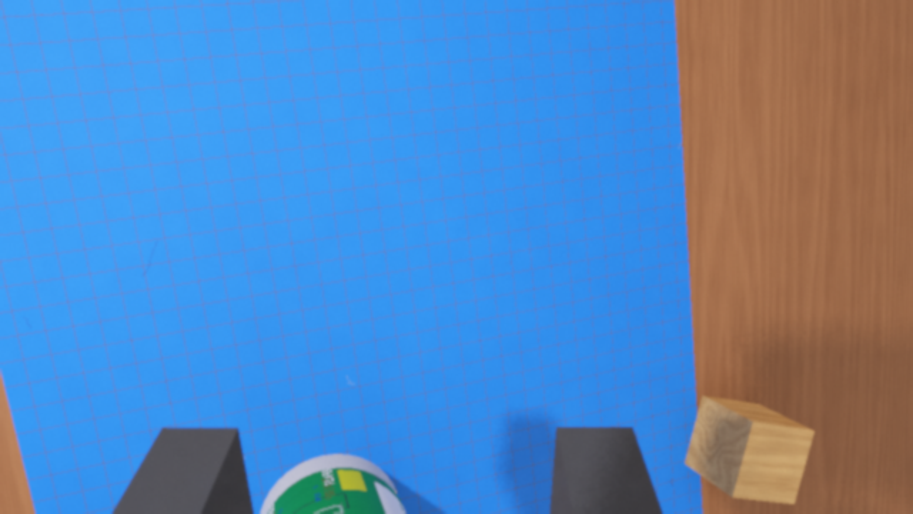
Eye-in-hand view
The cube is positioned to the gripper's right.
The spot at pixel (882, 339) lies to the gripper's right.
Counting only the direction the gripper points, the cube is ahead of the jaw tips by 17.9 cm.
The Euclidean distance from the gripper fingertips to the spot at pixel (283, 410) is 21.3 cm.
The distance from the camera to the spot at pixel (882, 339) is 41.5 cm.
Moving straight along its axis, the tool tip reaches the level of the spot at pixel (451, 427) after 18.0 cm.
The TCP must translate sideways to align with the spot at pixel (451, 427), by 0.7 cm right.
